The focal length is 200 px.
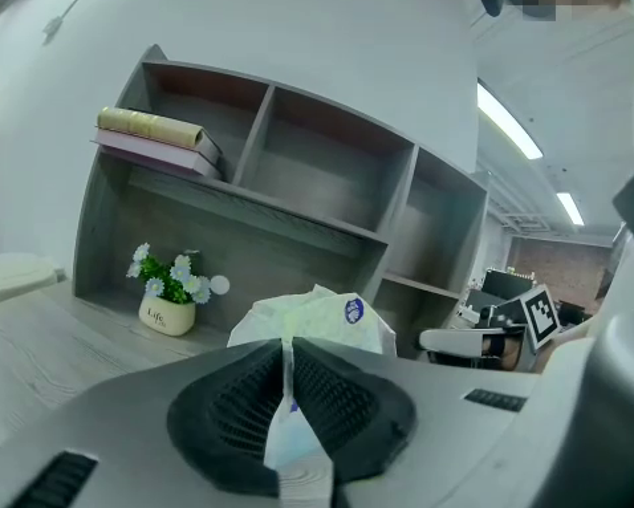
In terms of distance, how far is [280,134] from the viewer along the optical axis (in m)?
0.423

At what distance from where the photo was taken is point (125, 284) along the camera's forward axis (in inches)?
15.15

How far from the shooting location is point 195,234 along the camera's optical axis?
0.417m

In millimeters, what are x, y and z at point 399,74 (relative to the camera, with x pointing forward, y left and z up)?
(473, -280, 549)

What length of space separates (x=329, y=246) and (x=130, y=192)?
1.710 ft

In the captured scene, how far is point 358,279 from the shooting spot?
45.3 cm

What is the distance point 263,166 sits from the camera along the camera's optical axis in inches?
16.88

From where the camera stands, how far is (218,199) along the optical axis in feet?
1.328

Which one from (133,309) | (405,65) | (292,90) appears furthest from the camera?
(405,65)

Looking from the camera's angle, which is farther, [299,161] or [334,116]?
[299,161]

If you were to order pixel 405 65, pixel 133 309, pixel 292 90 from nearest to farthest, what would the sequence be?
pixel 292 90, pixel 133 309, pixel 405 65

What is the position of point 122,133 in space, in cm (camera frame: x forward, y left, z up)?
(20.9, 32.8, 20.3)

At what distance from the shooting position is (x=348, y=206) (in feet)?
1.595

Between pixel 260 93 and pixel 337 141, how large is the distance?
0.712 ft

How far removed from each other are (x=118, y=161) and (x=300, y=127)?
44.0 centimetres

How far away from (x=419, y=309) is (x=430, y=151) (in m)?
0.431

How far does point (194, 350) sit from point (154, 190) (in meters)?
0.383

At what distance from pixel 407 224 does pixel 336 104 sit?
14.32 inches

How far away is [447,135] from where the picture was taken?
0.538m

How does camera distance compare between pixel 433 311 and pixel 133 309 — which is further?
pixel 433 311

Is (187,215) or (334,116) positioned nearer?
(334,116)

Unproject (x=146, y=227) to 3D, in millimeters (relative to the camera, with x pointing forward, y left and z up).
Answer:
(384, 416, 58)

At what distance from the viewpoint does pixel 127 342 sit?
0.853ft
